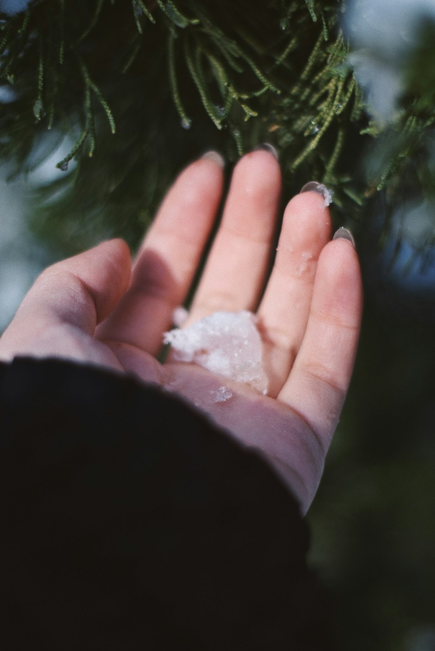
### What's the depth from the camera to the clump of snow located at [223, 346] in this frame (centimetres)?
15.0 centimetres

